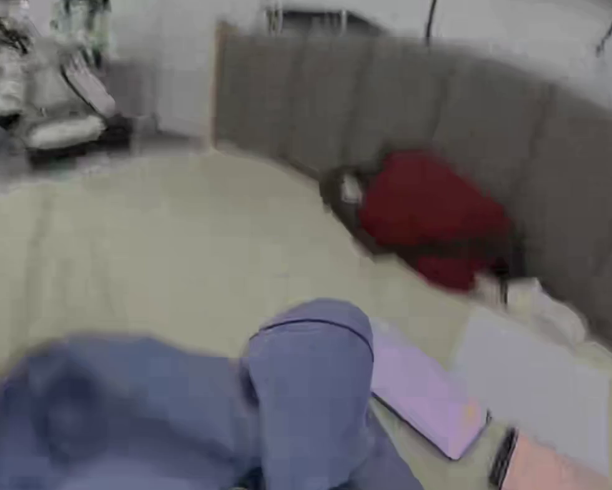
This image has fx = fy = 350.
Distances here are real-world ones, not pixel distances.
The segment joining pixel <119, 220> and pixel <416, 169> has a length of 41.2cm.
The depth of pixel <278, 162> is 72.5cm.
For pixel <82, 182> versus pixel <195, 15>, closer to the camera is pixel <82, 182>.
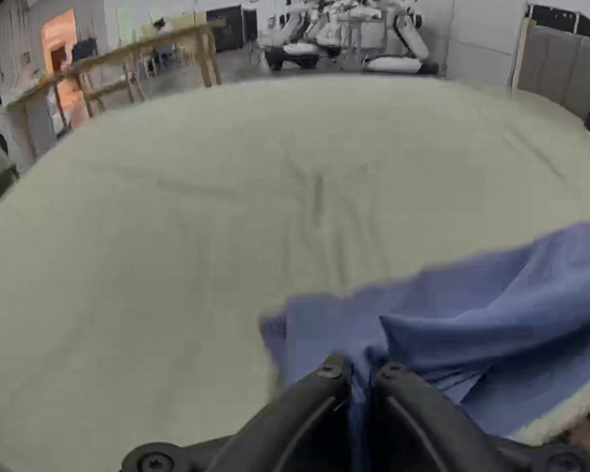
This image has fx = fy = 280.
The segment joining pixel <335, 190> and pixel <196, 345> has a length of 23.1cm.
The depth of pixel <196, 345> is 20.2cm.
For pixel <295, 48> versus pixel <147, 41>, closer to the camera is pixel <147, 41>.
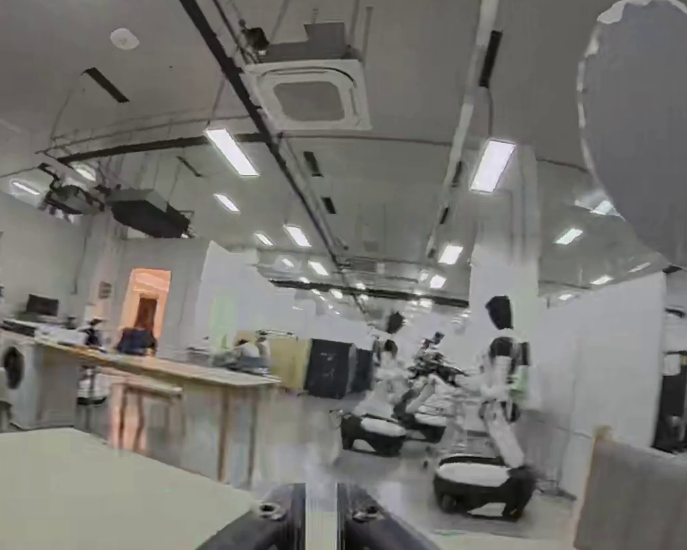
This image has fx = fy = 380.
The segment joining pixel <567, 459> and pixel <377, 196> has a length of 724.5cm.
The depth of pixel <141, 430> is 302.8cm.
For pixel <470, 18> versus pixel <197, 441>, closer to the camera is pixel <197, 441>.
